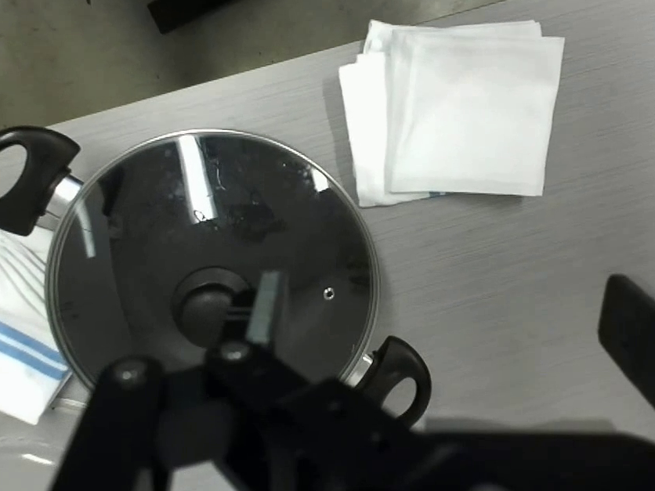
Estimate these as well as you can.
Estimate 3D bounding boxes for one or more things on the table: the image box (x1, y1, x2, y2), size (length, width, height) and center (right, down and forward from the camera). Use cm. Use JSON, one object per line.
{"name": "folded white cloth", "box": [385, 32, 564, 196], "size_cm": [14.9, 13.5, 1.9], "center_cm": [12.7, -11.5, 50.5]}

